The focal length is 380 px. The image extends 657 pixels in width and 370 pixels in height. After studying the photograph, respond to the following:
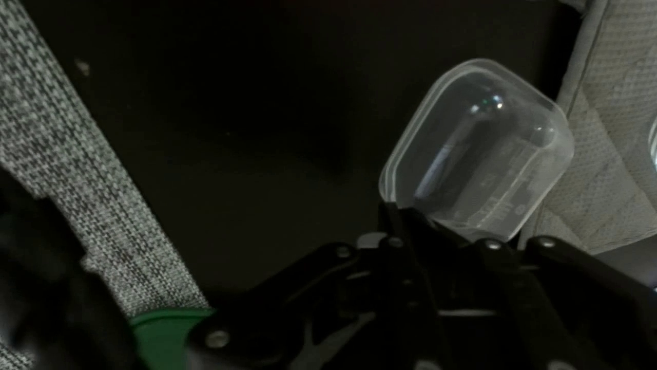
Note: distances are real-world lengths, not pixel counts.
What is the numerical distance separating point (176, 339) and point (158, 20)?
0.151 metres

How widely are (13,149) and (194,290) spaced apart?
0.096m

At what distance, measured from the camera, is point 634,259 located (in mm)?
329

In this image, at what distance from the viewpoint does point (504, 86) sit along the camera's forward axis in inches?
6.99

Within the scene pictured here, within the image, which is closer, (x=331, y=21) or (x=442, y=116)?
(x=331, y=21)

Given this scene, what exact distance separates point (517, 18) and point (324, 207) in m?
0.125

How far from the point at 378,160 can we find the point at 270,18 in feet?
0.271

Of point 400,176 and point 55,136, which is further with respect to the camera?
point 400,176

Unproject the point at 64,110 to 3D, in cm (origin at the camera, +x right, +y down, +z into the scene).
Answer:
(-9.1, -2.6, 12.8)

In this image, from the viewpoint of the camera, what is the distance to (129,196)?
0.497 feet

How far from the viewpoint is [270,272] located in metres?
0.201

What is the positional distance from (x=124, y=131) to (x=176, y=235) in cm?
5.2

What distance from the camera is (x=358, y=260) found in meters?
0.119

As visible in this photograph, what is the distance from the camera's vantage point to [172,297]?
0.604 feet

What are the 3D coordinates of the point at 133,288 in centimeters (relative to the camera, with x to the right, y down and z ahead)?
(-9.1, 4.7, 17.4)

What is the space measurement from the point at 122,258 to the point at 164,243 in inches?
0.69

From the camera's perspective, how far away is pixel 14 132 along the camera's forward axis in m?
0.126

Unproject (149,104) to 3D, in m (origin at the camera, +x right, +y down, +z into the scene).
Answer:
(-0.067, -0.030, 0.138)

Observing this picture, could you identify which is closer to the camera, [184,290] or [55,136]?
[55,136]

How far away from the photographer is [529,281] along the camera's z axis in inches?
3.88

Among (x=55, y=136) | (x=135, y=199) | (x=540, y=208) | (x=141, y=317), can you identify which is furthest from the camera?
(x=540, y=208)

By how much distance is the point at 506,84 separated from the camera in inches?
7.01

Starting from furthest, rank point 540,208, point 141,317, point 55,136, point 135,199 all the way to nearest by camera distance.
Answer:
point 540,208 > point 141,317 > point 135,199 > point 55,136
